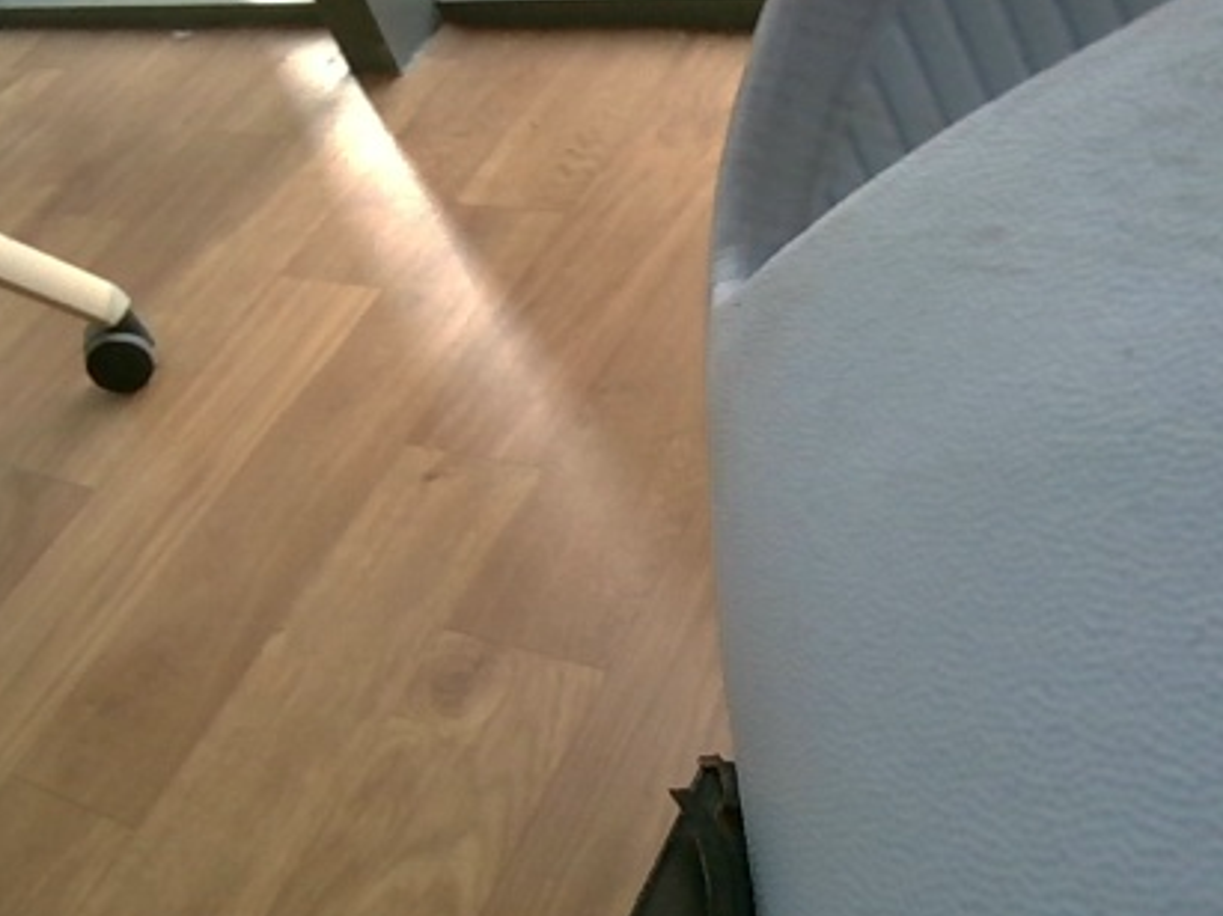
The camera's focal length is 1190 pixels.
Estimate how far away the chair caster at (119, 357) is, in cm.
85.9
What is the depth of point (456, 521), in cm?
75.5
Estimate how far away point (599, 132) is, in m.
0.998
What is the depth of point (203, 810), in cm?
67.5
